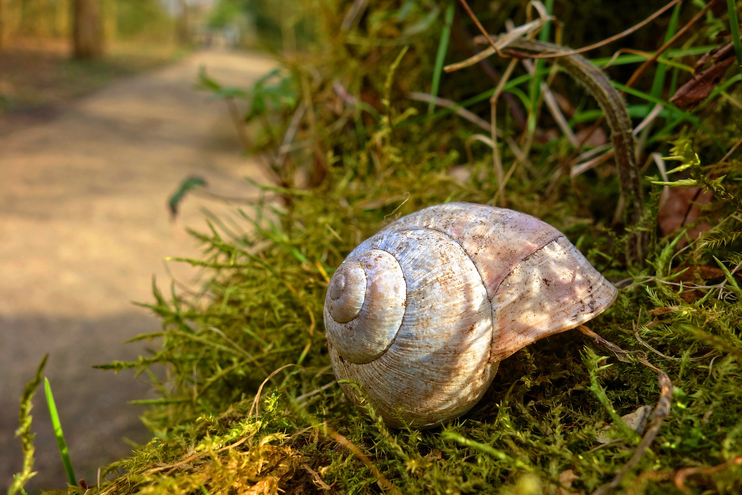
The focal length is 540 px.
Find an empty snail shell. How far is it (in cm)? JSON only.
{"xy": [451, 305], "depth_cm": 7.8}
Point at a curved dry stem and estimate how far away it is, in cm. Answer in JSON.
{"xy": [613, 123], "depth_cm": 9.6}
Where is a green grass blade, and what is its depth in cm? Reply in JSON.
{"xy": [59, 434], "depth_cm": 8.8}
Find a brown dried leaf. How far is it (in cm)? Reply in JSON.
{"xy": [704, 78], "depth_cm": 9.5}
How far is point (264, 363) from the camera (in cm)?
10.6
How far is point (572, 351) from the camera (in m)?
0.088
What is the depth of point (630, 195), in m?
0.100
